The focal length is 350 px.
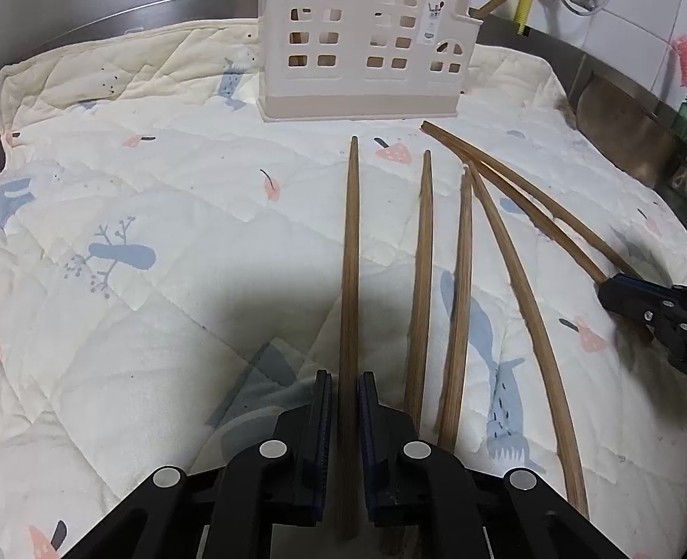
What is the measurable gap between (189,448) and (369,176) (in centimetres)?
18.2

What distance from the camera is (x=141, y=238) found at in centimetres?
16.3

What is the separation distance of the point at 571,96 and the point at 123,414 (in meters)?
0.742

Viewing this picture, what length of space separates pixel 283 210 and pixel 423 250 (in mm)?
78

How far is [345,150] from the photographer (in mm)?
233

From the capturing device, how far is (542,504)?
0.163ft

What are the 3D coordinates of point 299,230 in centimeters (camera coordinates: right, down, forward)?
(-2.3, -2.5, 17.7)

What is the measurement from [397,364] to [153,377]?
3.88 inches

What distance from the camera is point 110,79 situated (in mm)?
229

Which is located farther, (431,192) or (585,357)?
(431,192)

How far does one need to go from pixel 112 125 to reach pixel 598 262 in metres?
0.408

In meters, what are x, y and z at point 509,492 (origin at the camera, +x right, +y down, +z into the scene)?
(0.034, 0.043, 0.055)

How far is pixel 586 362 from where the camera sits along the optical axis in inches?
5.44

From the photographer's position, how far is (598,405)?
0.405ft

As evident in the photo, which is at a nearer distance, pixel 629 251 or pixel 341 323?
pixel 341 323

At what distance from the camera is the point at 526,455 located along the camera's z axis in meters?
0.110

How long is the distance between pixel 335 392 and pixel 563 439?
0.100m

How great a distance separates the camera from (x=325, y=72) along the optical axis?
235 millimetres

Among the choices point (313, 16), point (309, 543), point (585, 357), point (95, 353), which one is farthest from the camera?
point (313, 16)

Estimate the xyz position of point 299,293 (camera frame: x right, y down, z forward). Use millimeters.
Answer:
(-20, 6, 152)

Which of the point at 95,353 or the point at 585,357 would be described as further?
the point at 585,357

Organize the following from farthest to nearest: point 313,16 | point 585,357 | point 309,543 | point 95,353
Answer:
point 313,16
point 585,357
point 95,353
point 309,543

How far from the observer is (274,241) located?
17.1 cm
